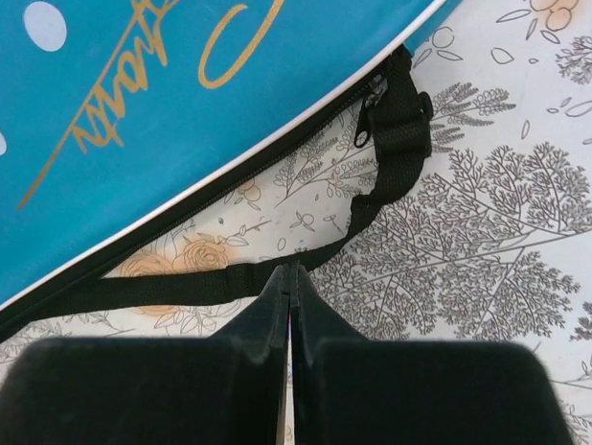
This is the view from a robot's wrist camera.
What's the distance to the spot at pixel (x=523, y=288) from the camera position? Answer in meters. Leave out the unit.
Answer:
0.180
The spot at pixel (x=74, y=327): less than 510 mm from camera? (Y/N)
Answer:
Y.
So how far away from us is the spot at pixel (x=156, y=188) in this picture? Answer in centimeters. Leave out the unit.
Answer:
17.0
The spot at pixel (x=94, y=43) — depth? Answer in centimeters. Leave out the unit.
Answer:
14.8
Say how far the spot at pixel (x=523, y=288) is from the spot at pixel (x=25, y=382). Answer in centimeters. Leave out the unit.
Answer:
20.0
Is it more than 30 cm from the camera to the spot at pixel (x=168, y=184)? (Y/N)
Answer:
N.
